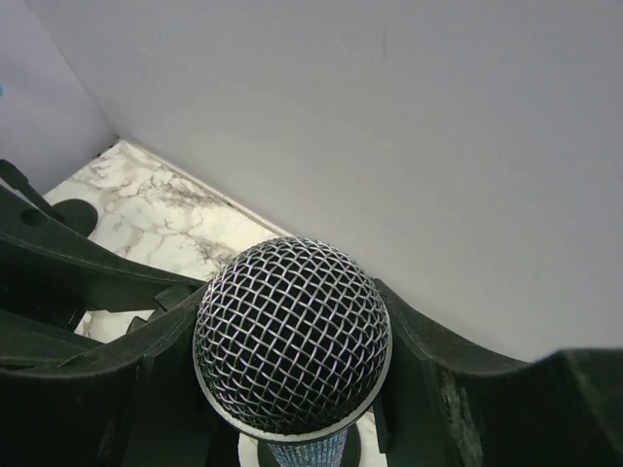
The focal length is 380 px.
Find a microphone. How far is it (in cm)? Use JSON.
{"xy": [293, 336], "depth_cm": 8.0}
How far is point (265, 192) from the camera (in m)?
0.536
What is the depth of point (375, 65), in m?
0.271
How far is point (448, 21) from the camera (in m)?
0.217
